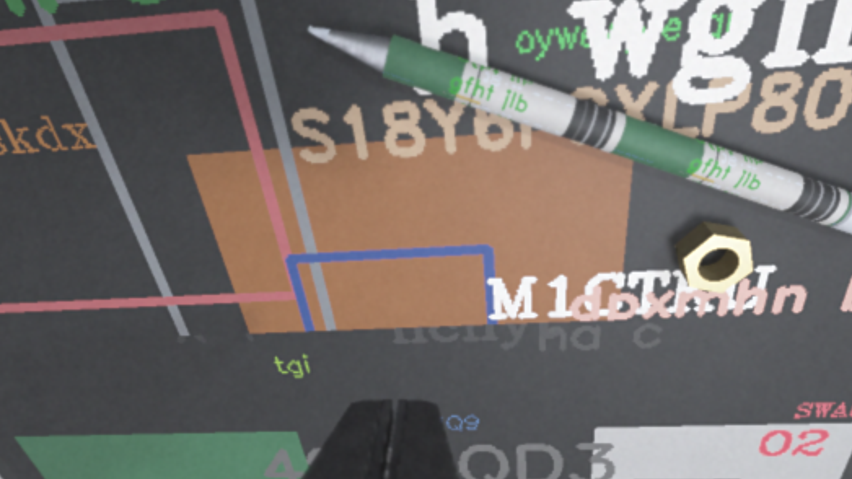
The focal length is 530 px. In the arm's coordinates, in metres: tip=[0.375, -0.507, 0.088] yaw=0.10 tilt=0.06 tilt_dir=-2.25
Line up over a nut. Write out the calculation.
Nut: at (720, 269)
Where the gripper would land: (431, 224)
Offset right in the image ≈ 0.079 m
Offset up in the image ≈ -0.010 m
Image right, in the arm's axes = (cos(yaw), sin(yaw)) = (cos(0.10), sin(0.10)) = (0.995, 0.100)
Image up, in the arm's axes = (-sin(yaw), cos(yaw)) = (-0.100, 0.995)
Move = offset right * image right + offset up * image up = 0.079 * (0.995, 0.100) + (-0.010) * (-0.100, 0.995) = (0.080, -0.002) m
Target = tip + move = (0.375, -0.507) + (0.080, -0.002) = (0.455, -0.509) m
Length of the move = sqrt(0.080^2 + (-0.002)^2) = 0.080 m
Lined up to begin with (within 0.02 m)? 0.080 >= 0.02, so no
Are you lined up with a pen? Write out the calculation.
Pen: at (616, 132)
Where the gripper would land: (431, 224)
Offset right in the image ≈ 0.044 m
Offset up in the image ≈ 0.030 m
Image right, in the arm's axes = (cos(yaw), sin(yaw)) = (cos(0.10), sin(0.10)) = (0.995, 0.100)
Image up, in the arm's axes = (-sin(yaw), cos(yaw)) = (-0.100, 0.995)
Move = offset right * image right + offset up * image up = 0.044 * (0.995, 0.100) + 0.030 * (-0.100, 0.995) = (0.041, 0.034) m
Target = tip + move = (0.375, -0.507) + (0.041, 0.034) = (0.416, -0.473) m
Length of the move = sqrt(0.041^2 + 0.034^2) = 0.053 m
Lined up (within 0.02 m)? 0.053 >= 0.02, so no
